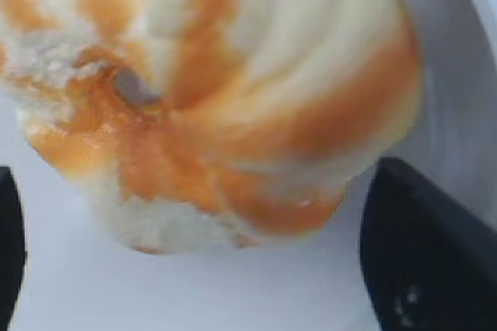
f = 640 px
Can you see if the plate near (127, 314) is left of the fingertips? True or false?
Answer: True
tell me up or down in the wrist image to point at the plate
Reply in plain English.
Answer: Down, in the camera frame.
